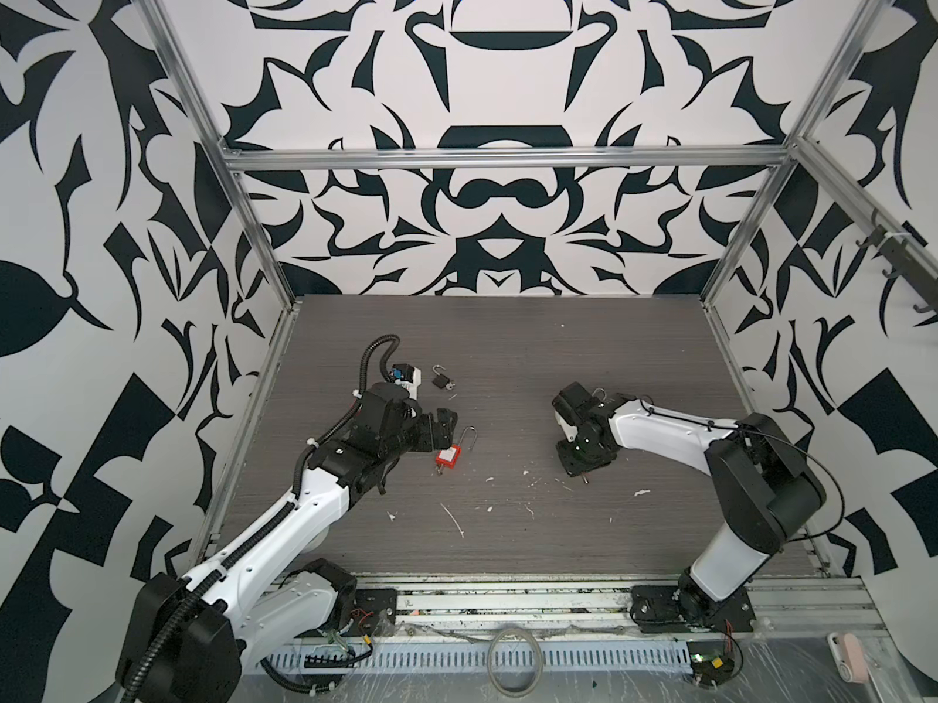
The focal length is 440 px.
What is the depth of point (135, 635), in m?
0.41
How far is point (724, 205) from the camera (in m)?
1.07
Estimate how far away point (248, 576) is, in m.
0.44
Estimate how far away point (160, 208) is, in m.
0.79
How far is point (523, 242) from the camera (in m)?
1.16
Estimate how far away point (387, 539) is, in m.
0.85
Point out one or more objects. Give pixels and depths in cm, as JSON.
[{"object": "small black padlock", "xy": [441, 380], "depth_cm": 106.6}, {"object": "green lit circuit board", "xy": [710, 661], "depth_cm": 71.5}, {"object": "pink small device", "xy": [846, 650], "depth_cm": 68.9}]
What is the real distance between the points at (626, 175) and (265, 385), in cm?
99.9
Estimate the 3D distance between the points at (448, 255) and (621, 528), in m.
0.76
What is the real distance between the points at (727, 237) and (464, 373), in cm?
76.7
